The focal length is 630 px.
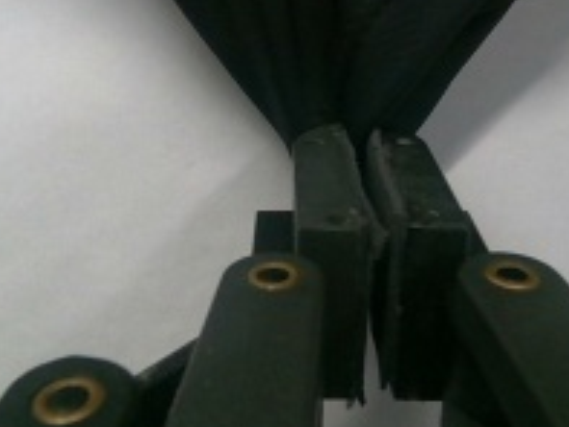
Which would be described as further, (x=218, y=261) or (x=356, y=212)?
(x=218, y=261)

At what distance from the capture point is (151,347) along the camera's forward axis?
0.102 m

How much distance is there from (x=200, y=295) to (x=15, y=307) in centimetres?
3.0

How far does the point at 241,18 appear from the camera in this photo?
116mm

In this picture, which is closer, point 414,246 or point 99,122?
point 414,246

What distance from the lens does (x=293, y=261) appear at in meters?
0.077

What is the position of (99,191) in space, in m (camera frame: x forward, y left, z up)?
(0.115, 0.034, 0.004)

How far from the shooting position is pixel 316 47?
11.2 centimetres

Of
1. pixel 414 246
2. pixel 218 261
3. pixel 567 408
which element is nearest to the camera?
pixel 567 408

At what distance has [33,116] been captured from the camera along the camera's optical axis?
12.2 cm

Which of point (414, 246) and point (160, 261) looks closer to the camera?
point (414, 246)

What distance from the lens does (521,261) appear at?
7.6 cm

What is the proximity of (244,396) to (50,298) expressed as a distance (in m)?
0.059

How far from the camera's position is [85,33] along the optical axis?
5.19 inches

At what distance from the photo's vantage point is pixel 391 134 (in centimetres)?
10.3

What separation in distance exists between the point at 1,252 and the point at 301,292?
63mm

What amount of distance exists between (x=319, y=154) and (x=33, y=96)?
64mm

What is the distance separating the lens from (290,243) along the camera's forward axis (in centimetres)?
8.7

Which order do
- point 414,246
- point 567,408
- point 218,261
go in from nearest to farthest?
point 567,408, point 414,246, point 218,261

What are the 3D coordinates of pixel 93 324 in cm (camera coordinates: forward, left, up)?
(10.4, 3.1, -1.8)

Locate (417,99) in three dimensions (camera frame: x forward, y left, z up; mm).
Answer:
(112, -24, 21)

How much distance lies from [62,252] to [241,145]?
0.036 meters
